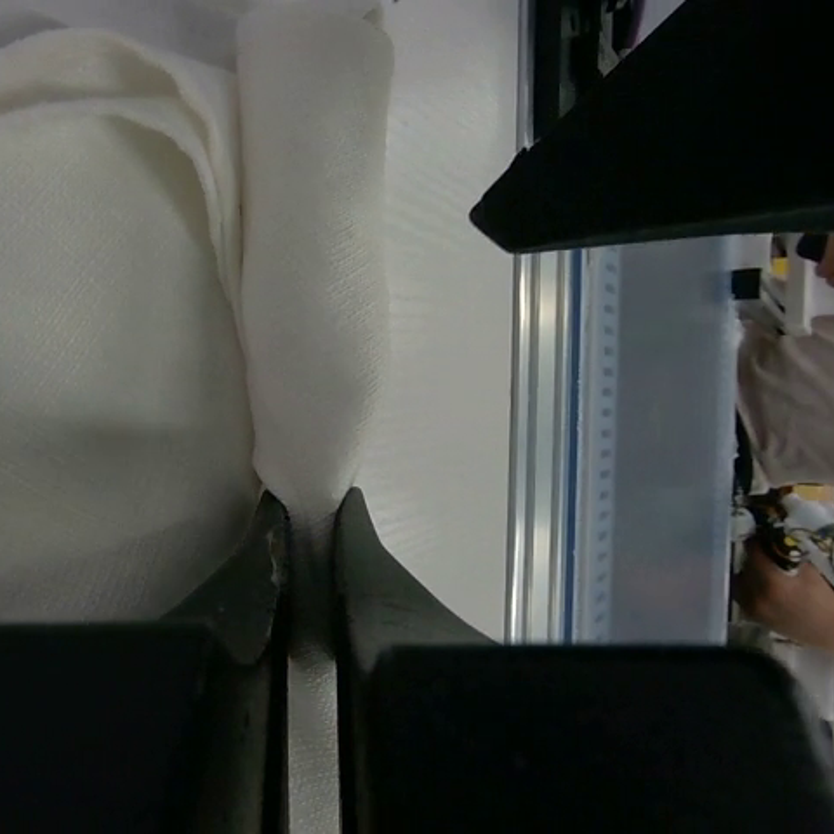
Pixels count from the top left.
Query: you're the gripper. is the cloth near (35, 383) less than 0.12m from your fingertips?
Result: Yes
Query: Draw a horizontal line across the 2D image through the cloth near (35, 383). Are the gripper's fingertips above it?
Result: No
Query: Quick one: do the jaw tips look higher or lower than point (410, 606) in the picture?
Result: Higher
